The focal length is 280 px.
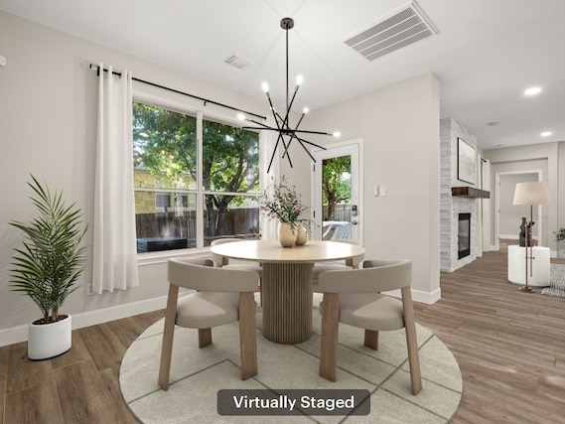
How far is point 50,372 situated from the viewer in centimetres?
187

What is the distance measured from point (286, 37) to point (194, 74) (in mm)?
1351

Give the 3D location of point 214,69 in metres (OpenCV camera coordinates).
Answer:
(-0.79, -1.67, 3.27)

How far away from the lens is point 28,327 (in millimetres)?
2220

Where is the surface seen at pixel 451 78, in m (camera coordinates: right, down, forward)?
(2.09, -1.65, 3.53)

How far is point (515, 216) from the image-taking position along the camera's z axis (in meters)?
10.1

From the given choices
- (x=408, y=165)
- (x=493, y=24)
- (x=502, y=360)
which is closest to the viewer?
(x=502, y=360)

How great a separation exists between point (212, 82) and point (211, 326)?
3096mm

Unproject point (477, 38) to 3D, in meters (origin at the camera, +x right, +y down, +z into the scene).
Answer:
(1.83, -1.64, 2.69)

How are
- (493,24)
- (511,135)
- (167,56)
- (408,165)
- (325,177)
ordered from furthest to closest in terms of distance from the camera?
(511,135)
(325,177)
(408,165)
(167,56)
(493,24)

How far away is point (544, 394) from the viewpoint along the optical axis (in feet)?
5.52

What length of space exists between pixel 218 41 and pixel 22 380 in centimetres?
308

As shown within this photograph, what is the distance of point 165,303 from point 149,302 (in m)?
0.18

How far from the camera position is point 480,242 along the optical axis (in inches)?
271

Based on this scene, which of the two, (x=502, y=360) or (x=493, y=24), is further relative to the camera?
(x=493, y=24)

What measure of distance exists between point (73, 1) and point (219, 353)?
297cm

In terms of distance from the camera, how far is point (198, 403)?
1561mm

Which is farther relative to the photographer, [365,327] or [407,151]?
[407,151]

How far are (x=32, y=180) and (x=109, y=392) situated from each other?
1.87 meters

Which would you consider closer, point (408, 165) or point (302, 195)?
point (408, 165)

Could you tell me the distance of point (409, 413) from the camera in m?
1.50

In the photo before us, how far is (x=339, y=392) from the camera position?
1.66 m

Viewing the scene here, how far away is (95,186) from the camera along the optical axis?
2629mm
